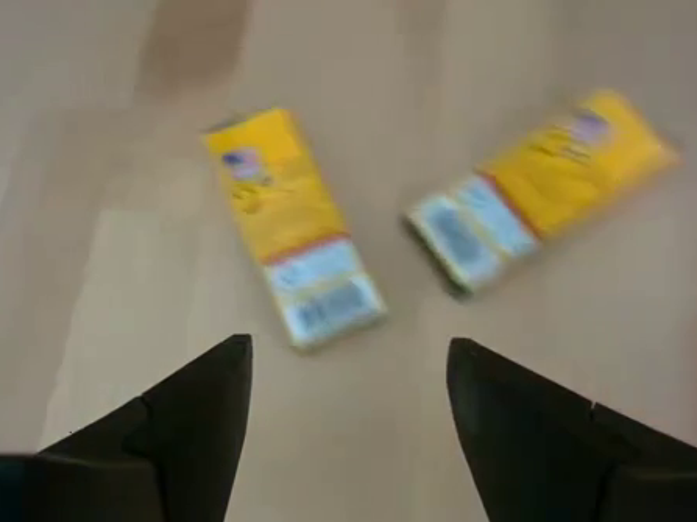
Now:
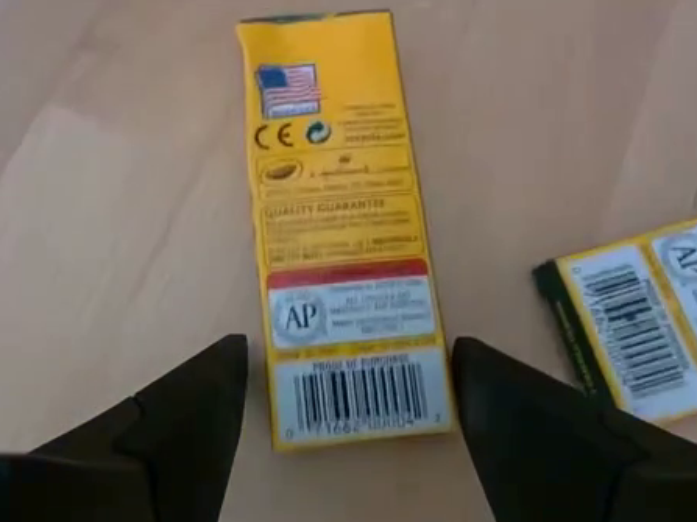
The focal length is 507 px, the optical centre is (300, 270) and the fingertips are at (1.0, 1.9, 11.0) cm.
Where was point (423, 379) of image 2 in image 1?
[361, 291]
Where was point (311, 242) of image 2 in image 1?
[279, 238]
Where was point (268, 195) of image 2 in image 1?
[249, 222]
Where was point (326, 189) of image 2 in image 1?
[280, 210]
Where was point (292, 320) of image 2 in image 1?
[283, 281]
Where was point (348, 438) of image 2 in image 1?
[329, 330]
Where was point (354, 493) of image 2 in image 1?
[344, 368]
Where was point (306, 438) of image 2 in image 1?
[307, 336]
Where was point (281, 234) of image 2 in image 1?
[261, 239]
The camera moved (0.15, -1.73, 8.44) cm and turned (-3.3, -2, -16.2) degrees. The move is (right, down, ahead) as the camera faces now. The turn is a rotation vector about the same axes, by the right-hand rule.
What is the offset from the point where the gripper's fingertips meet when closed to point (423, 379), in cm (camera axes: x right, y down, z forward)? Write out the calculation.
Match in image 1: (361, 291)
Lens distortion: small
Corrected for the turn = (361, 291) rotated by (3.3, 2, 16.2) degrees = (374, 281)
Disparity in y = 281 - 379 = -98 px
Pixels from centre = 281 - 270 = 11 px
Depth = (focal length * move down - pixels from centre * move ahead) / disparity = (507 * (-1.73) - 11 * 8.44) / (-98) = (-877.11 - 92.84) / (-98) = -969.95 / (-98) = 9.9 cm
Right of the camera = (x - centre x) * depth / focal length = (423 - 300) * 9.9 / 507 = 2.4 cm
Down from the camera = (y - centre y) * depth / focal length = (379 - 270) * 9.9 / 507 = 2.1 cm
From the fingertips = (right, down, depth) - fingertips = (2.4, 2.1, 9.9) - (1.0, 1.9, 11.0) = (1.4, 0.2, -1.1) cm
If I closed now, would that point be between the fingertips? yes
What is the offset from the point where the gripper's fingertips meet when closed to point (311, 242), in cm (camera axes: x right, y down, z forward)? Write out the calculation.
Match in image 1: (279, 238)
Lens distortion: small
Corrected for the turn = (279, 238) rotated by (3.3, 2, 16.2) degrees = (310, 207)
Disparity in y = 207 - 242 = -35 px
Pixels from centre = 207 - 270 = -63 px
Depth = (focal length * move down - pixels from centre * move ahead) / disparity = (507 * (-1.73) - (-63) * 8.44) / (-35) = (-877.11 - (-531.72)) / (-35) = -345.39 / (-35) = 9.9 cm
Right of the camera = (x - centre x) * depth / focal length = (311 - 300) * 9.9 / 507 = 0.2 cm
Down from the camera = (y - centre y) * depth / focal length = (242 - 270) * 9.9 / 507 = -0.5 cm
From the fingertips = (right, down, depth) - fingertips = (0.2, -0.5, 9.9) - (1.0, 1.9, 11.0) = (-0.8, -2.4, -1.1) cm
If I closed now, would that point be between the fingertips? no
